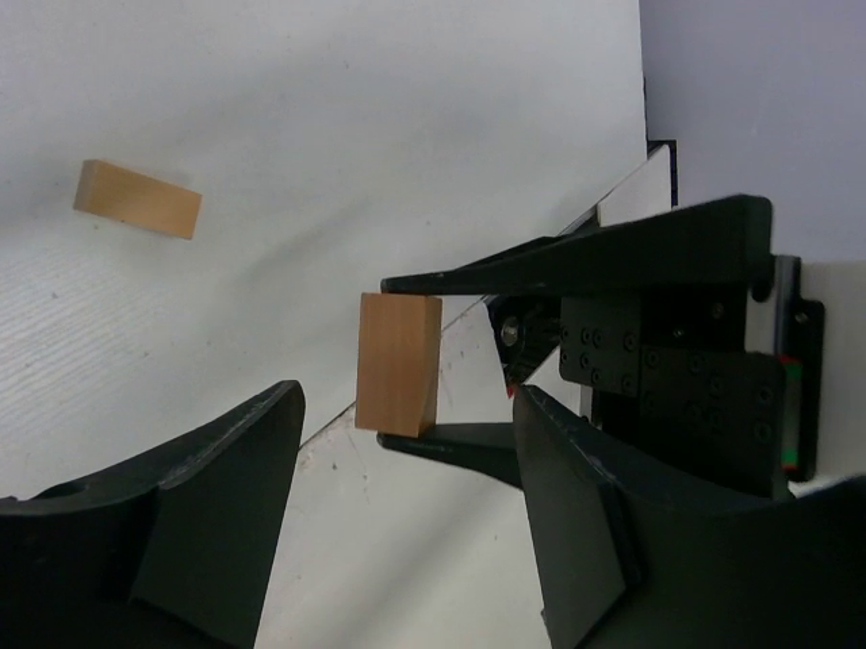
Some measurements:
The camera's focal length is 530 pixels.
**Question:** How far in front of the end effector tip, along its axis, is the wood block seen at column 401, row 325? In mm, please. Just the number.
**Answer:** 37

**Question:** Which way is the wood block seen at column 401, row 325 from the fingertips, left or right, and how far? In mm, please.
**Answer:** left 4

